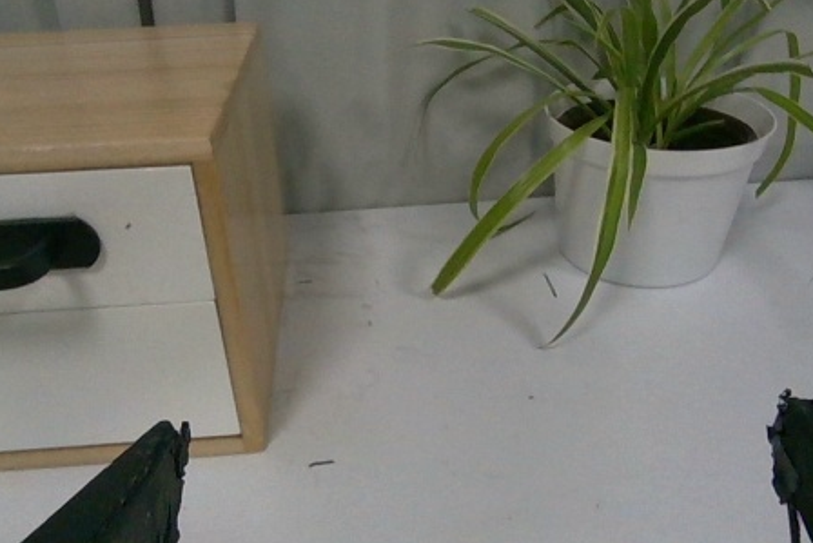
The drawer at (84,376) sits thirty-six centimetres from the gripper's fingertips.
